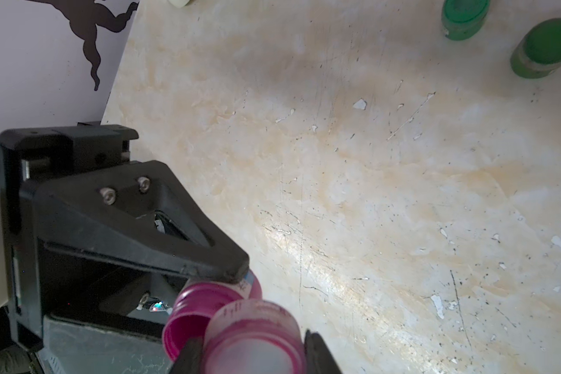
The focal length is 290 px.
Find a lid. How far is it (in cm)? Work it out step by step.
Location: (252, 348)
Edges: (202, 356), (305, 356)
Span in the image = 305 - 202 = 103 px
Real span ≈ 3.1 cm
Depth = focal length × real span / span in the image = 290 × 3.1 / 103 = 8.7 cm
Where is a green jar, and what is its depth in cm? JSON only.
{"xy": [548, 46], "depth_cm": 21.7}
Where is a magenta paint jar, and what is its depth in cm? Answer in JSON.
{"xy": [203, 296], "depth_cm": 10.3}
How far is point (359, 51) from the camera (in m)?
0.322
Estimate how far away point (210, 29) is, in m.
0.433
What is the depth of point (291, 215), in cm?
36.3
